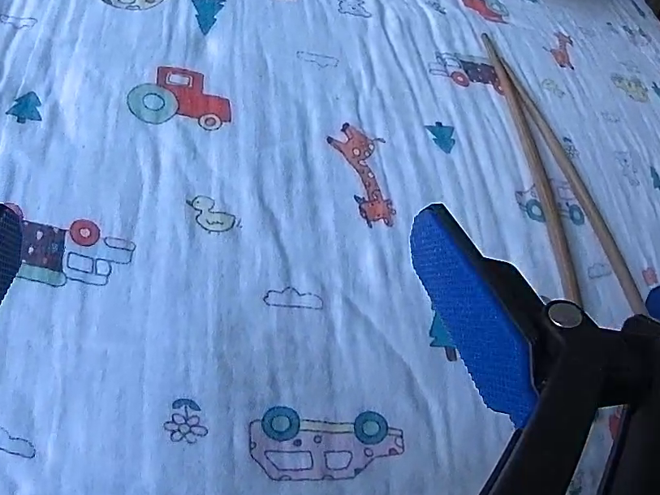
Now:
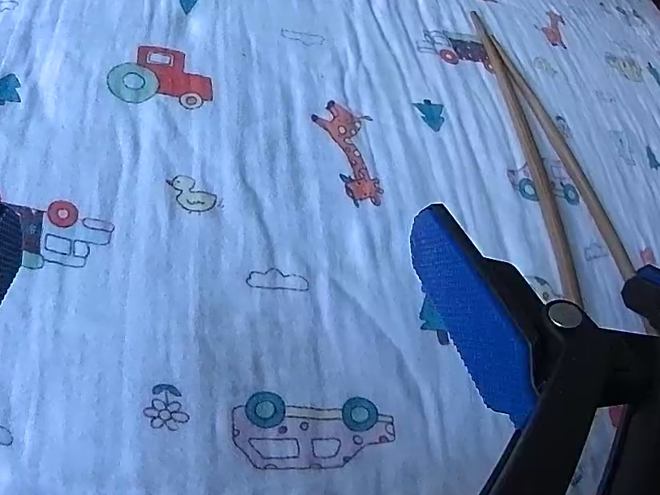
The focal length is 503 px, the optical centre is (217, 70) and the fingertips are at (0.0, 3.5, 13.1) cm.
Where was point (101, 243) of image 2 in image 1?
[122, 261]
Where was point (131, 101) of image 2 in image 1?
[151, 121]
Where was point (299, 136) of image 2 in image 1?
[314, 158]
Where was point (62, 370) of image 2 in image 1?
[84, 386]
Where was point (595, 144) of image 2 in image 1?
[600, 164]
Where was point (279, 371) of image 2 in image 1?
[294, 386]
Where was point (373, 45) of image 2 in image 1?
[387, 67]
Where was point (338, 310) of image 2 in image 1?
[351, 327]
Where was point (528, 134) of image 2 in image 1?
[535, 155]
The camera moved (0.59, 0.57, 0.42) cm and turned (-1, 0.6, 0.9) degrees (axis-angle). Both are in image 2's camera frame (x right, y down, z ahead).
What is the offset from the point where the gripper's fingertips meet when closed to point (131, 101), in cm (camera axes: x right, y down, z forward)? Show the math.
Same point in image 1: (151, 121)
Lens distortion: small
With the camera's turn undone = (151, 121) rotated by (1, -0.6, -0.9) degrees = (146, 113)
Disparity in x = 146 − 131 = 15 px
Pixels from centre = 146 − 217 = -71 px
Depth = (focal length × move right − pixels from centre × move ahead) / disparity = (503 × 0.59 − (-71) × 0.42) / 15 = (296.77 − (-29.82)) / 15 = 326.59 / 15 = 21.8 cm
Right of the camera = (x − centre x) × depth / focal length = (131 − 217) × 21.8 / 503 = -3.7 cm
Down from the camera = (y − centre y) × depth / focal length = (101 − 70) × 21.8 / 503 = 1.3 cm
From the fingertips = (right, down, depth) − fingertips = (-3.7, 1.3, 21.8) − (0.0, 3.5, 13.1) = (-3.7, -2.2, 8.7) cm
Is that point where the fingertips would close? no
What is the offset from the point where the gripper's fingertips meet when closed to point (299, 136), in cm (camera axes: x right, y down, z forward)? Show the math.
Same point in image 1: (314, 158)
Lens distortion: too large to triangulate
Depth ≈ 21.0 cm
Right of the camera = (x − centre x) × depth / focal length = (299 − 217) × 21.0 / 503 = 3.4 cm
Down from the camera = (y − centre y) × depth / focal length = (136 − 70) × 21.0 / 503 = 2.8 cm
From the fingertips = (right, down, depth) − fingertips = (3.4, 2.8, 21.0) − (0.0, 3.5, 13.1) = (3.4, -0.7, 7.9) cm
Is that point where the fingertips would close? no
